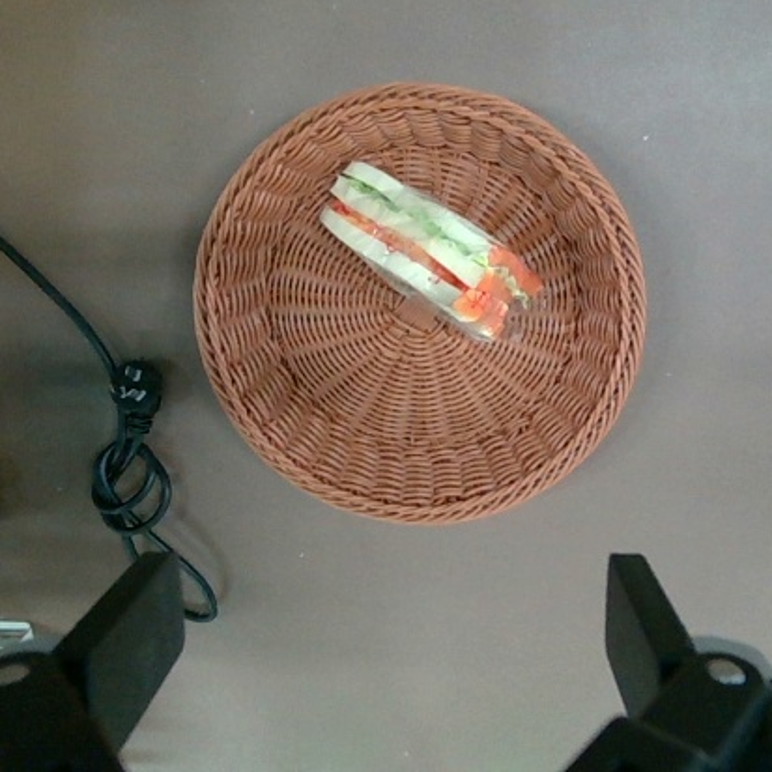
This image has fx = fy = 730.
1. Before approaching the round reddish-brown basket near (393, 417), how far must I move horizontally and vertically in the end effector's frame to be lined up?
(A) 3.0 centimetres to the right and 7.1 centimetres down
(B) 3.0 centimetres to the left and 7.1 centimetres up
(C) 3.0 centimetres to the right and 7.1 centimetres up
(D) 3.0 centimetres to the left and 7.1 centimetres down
D
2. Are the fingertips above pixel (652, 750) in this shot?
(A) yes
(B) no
A
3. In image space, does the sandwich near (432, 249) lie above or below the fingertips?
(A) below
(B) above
B
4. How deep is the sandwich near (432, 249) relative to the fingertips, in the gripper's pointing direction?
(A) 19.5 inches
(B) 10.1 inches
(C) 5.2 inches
B
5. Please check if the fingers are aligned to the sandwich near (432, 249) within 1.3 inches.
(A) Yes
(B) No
B
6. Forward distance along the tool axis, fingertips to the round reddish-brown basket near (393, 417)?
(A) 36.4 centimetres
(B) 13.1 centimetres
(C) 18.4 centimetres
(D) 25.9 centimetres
A
